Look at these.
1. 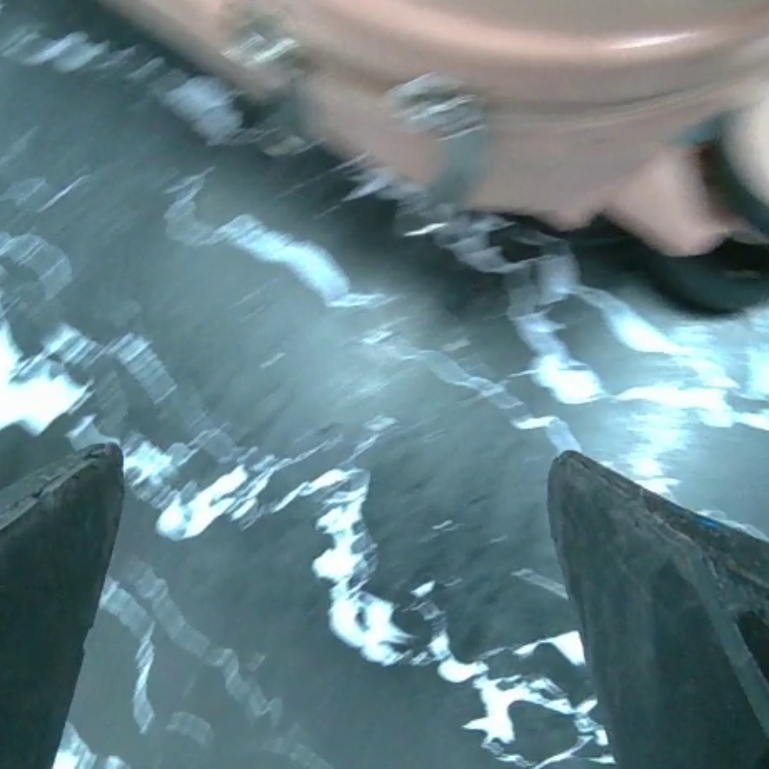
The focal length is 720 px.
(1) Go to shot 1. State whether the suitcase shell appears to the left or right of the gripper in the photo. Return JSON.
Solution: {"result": "right"}
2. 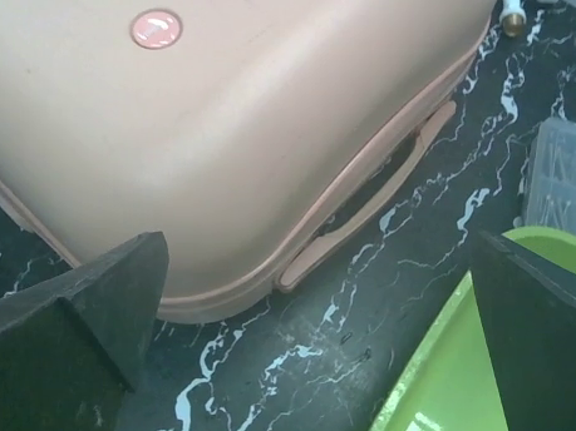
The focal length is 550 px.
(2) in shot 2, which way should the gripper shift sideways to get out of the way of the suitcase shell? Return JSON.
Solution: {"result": "right"}
